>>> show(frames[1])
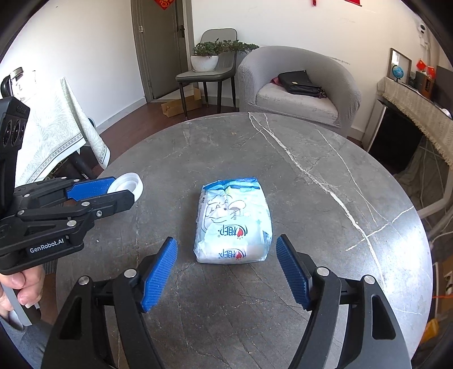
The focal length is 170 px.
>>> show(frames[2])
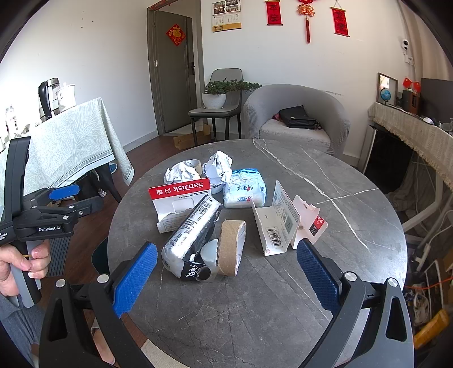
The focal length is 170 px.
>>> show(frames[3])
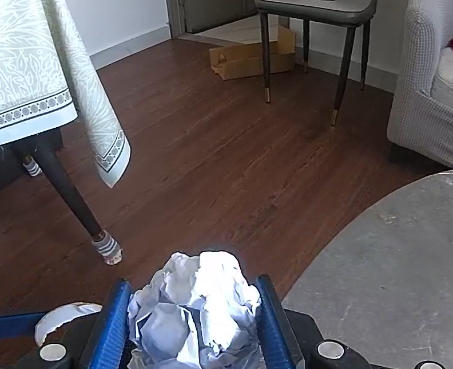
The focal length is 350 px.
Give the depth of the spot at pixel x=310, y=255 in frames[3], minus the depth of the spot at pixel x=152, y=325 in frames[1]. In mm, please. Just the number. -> 735
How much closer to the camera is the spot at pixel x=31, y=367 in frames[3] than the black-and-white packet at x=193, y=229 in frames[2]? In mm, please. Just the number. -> 76
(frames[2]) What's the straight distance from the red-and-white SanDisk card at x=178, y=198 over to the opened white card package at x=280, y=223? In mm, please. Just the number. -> 127
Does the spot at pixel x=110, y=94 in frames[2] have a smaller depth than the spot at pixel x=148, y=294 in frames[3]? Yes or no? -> No
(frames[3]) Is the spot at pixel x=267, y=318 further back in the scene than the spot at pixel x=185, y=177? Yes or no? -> No
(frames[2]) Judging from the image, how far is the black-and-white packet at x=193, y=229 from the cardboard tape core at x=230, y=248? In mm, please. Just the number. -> 36
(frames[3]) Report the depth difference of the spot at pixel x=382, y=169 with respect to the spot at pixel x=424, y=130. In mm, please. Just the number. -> 173
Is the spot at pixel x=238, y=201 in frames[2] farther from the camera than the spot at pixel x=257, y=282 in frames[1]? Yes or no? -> Yes
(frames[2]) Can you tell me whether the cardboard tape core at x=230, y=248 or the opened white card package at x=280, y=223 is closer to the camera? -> cardboard tape core
